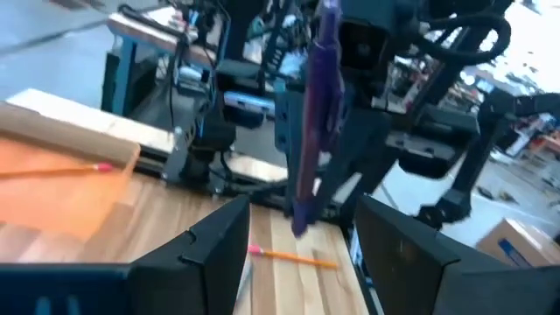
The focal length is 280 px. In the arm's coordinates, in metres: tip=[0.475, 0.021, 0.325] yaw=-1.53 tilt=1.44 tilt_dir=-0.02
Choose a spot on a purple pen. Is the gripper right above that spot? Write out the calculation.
Purple pen: at (324, 84)
Going straight down, the gripper lands: below the image
Offset right in the image: about -0.009 m
Offset up in the image: about 0.026 m
Image right, in the arm's axes = (cos(yaw), sin(yaw)) = (cos(-1.53), sin(-1.53)) = (0.041, -0.999)
Image up, in the arm's axes = (-sin(yaw), cos(yaw)) = (0.999, 0.041)
Move = offset right * image right + offset up * image up = -0.009 * (0.041, -0.999) + 0.026 * (0.999, 0.041) = (0.026, 0.010) m
New position = tip + move = (0.475, 0.021) + (0.026, 0.010) = (0.501, 0.031) m
Length of the move = sqrt(0.026^2 + 0.010^2) = 0.028 m
Lined up (within 0.02 m)? 0.028 >= 0.02, so no
